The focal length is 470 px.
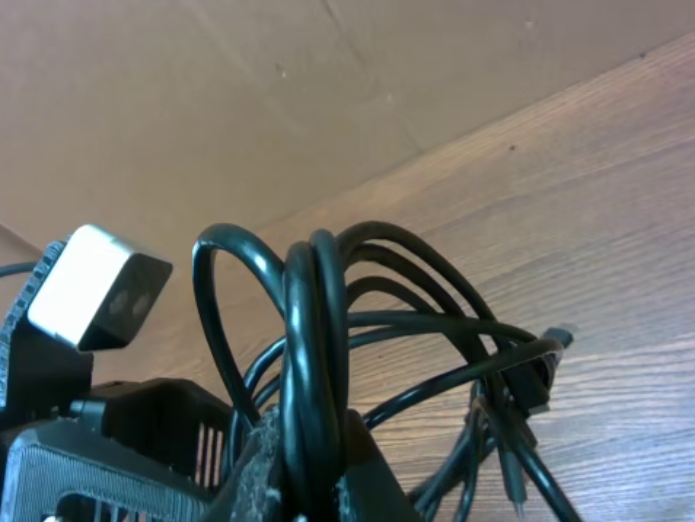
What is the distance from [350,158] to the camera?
2.426 ft

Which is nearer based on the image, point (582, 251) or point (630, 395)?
point (630, 395)

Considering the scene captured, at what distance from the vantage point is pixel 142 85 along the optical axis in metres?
0.654

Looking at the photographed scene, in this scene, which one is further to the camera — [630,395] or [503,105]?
[503,105]

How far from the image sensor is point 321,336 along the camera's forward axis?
79 mm

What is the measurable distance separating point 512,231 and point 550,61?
235 millimetres

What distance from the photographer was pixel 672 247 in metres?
0.442

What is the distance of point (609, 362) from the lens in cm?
41.7

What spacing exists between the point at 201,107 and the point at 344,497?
2.290 ft

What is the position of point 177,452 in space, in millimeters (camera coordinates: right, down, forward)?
(-79, 88, 215)

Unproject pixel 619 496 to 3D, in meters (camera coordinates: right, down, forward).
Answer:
(0.204, 0.176, 0.360)

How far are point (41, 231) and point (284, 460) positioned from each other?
3.426ft

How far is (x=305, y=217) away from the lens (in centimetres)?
81.0

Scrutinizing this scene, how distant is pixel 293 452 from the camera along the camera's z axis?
0.075m

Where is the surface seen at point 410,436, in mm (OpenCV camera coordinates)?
(63, 177, 480)

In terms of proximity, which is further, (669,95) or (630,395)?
(669,95)

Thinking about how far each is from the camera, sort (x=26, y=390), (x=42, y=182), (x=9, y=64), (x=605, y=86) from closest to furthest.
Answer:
(x=26, y=390) < (x=605, y=86) < (x=9, y=64) < (x=42, y=182)

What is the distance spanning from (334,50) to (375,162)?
0.630 ft

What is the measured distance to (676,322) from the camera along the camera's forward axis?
1.329 feet

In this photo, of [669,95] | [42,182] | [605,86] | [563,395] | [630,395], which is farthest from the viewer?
[42,182]

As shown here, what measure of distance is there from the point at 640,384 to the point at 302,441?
410 millimetres

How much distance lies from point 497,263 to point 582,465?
8.84 inches

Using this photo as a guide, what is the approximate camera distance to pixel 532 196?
565 mm
